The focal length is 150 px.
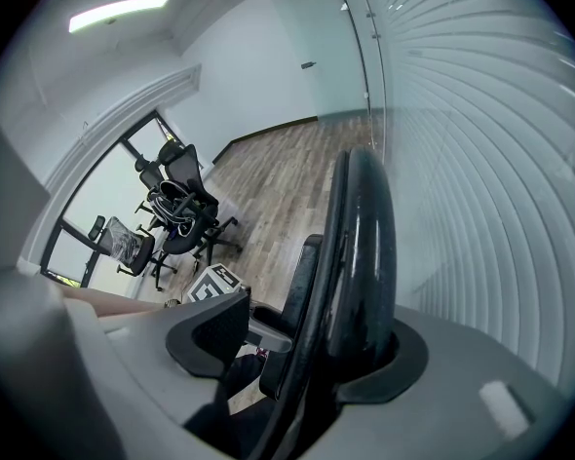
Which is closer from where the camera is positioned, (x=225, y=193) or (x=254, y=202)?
(x=254, y=202)

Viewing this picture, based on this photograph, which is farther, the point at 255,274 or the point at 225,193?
the point at 225,193

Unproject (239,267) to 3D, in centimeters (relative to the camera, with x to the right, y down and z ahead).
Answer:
(-41.6, 32.5, 122.7)

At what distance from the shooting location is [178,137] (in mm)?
2054

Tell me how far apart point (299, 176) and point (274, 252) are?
2.825 ft

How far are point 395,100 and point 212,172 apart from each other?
286.3 centimetres

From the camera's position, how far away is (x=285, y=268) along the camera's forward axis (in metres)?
1.075

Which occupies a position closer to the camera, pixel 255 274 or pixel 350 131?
pixel 255 274

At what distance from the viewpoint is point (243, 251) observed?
4.250ft

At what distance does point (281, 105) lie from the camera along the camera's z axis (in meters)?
1.963

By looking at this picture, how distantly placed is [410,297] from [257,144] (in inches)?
111.18

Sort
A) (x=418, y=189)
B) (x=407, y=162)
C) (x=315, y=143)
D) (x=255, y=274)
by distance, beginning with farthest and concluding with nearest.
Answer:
(x=315, y=143) > (x=255, y=274) > (x=407, y=162) > (x=418, y=189)

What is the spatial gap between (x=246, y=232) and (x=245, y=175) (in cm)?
97.5

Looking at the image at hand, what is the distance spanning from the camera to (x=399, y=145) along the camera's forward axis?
0.414m

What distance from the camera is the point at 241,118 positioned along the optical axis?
2311mm

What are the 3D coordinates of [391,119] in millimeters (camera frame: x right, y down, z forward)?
(430, -459, 434)

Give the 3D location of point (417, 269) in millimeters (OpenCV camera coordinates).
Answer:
(332, 106, 295)

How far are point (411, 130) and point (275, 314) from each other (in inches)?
22.27

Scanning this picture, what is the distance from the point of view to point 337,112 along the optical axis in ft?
5.858

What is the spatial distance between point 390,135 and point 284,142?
186.4 cm

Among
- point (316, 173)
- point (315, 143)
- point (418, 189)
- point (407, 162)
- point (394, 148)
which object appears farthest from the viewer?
point (315, 143)

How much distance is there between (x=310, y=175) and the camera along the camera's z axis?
1461 millimetres

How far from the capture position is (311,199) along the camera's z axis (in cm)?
130.3
